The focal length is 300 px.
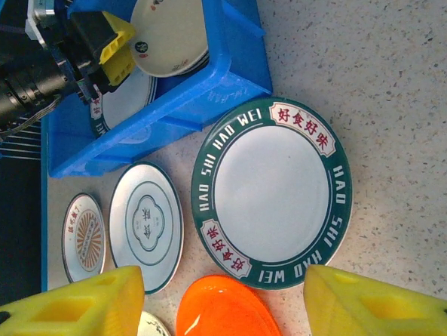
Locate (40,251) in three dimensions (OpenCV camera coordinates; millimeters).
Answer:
(-469, 213, 743)

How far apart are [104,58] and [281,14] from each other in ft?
0.658

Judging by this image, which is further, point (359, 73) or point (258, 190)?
point (258, 190)

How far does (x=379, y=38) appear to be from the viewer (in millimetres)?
236

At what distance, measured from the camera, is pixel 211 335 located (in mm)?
325

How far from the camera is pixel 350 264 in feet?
0.780

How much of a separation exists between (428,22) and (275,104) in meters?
0.126

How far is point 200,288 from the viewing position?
32.3 cm

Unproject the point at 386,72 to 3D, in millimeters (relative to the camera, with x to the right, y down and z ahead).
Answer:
(127, -75, 230)

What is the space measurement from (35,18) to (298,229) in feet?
1.100

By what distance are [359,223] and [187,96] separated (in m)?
0.173

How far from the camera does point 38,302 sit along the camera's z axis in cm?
6.7

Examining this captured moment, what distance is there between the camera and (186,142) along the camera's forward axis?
0.382 m

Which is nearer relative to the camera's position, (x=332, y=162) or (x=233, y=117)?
(x=332, y=162)

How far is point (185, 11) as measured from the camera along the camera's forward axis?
36.7cm

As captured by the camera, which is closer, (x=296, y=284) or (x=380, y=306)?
(x=380, y=306)

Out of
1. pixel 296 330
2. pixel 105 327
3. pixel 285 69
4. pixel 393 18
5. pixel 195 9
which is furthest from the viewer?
pixel 195 9

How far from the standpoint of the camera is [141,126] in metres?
0.291

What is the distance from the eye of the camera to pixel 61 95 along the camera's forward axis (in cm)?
33.8

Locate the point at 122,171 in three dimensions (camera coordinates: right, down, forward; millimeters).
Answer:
(-167, 6, 484)

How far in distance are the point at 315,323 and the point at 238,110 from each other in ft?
0.797

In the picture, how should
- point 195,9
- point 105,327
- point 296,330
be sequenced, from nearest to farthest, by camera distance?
point 105,327 < point 296,330 < point 195,9

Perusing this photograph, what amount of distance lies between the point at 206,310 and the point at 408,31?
324 mm
